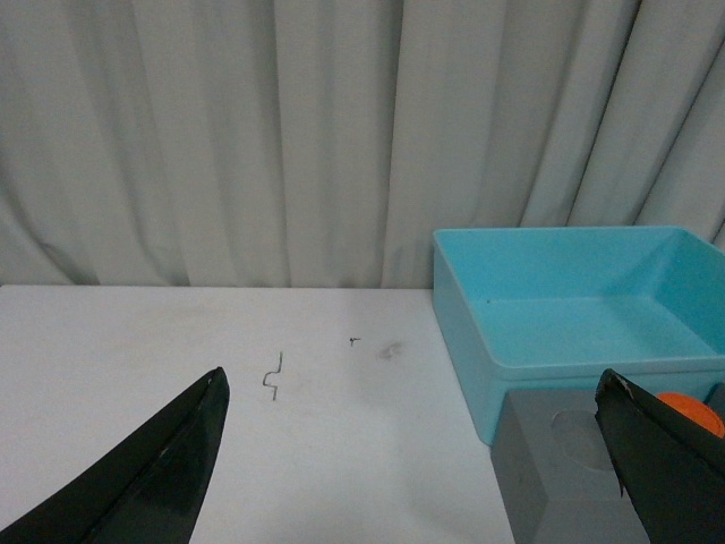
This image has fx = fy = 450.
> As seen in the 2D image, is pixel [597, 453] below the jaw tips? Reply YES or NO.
YES
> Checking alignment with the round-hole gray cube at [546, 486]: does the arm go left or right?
right
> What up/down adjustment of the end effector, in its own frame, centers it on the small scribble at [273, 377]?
25.3 centimeters down
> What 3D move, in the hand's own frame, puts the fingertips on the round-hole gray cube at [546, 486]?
10.4 centimeters to the right, then 17.8 centimeters down, then 9.7 centimeters forward
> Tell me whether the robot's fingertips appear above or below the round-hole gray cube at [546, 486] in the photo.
above
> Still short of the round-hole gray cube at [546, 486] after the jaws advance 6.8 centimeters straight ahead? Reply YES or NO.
YES
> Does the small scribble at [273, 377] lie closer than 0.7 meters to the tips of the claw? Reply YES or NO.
YES
